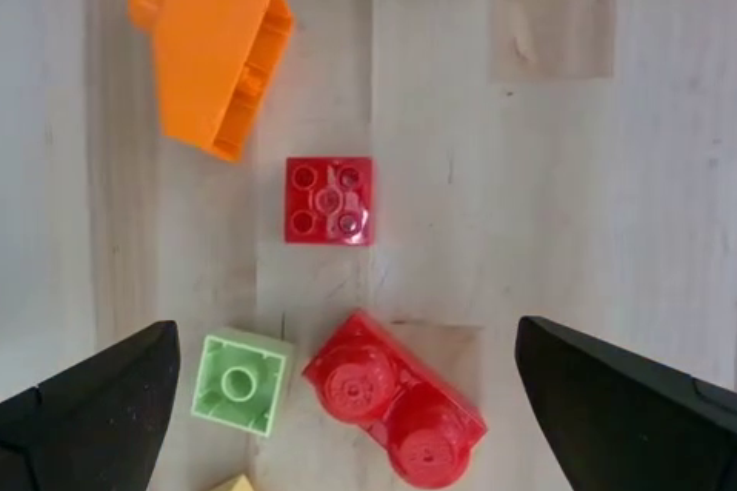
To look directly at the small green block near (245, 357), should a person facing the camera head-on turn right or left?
right
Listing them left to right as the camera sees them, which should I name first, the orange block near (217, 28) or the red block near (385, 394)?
the orange block
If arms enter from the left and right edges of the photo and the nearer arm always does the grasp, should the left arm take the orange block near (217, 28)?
yes
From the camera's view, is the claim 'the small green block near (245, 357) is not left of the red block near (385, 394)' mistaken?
yes
